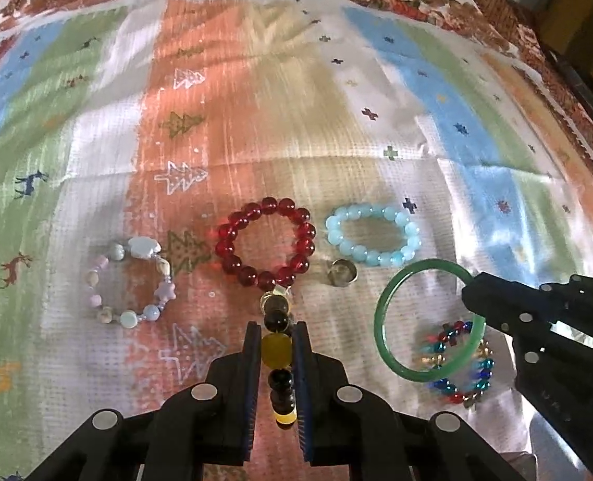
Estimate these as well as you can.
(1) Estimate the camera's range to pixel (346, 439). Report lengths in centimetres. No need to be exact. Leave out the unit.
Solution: 6
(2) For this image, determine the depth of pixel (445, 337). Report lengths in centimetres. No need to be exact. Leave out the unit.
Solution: 22
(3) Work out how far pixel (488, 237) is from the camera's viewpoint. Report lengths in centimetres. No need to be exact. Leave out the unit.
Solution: 28
